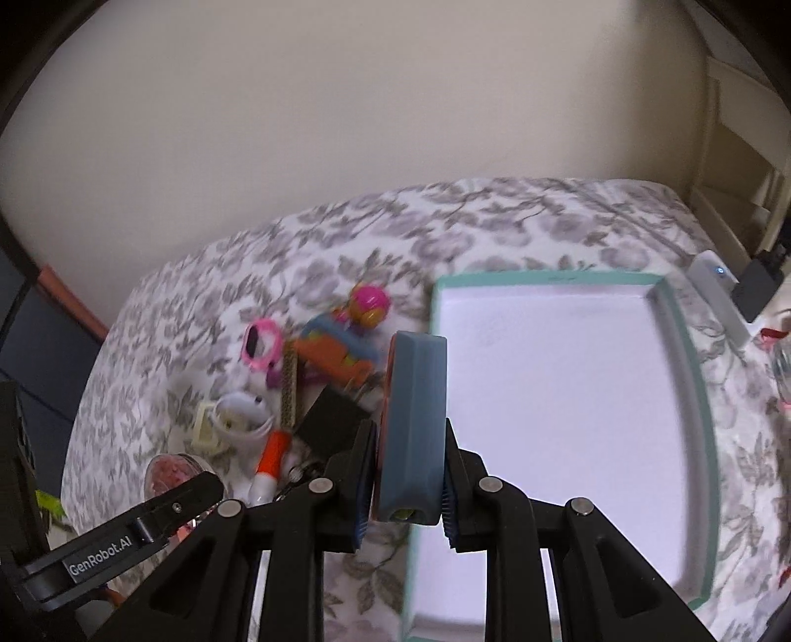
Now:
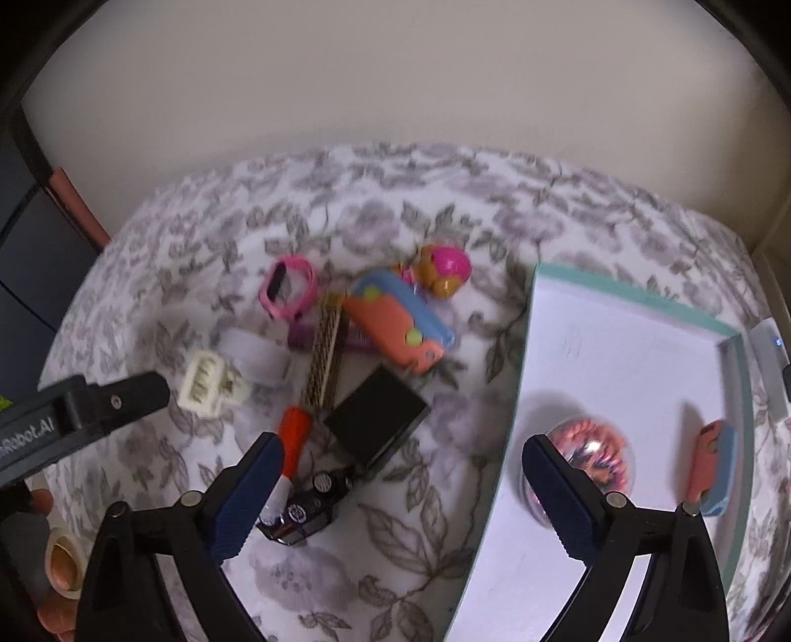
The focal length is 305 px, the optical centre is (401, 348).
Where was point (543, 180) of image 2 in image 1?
[456, 203]
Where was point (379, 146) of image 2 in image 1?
[318, 210]
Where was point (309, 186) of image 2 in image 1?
[267, 258]
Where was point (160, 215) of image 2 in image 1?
[150, 301]
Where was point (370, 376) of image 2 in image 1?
[319, 396]
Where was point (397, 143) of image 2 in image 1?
[333, 203]
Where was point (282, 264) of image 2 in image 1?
[254, 328]
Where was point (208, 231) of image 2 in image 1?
[194, 311]
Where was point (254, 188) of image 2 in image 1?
[225, 267]
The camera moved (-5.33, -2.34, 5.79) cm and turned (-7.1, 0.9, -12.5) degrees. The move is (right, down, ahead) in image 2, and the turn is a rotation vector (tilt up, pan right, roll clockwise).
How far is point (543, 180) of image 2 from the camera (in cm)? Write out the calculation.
In image 1: (456, 203)
Lens distortion: too large to triangulate
Depth ≈ 28.8 cm
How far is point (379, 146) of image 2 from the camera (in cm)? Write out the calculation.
In image 1: (318, 210)
Lens distortion: too large to triangulate
Depth ≈ 36.2 cm
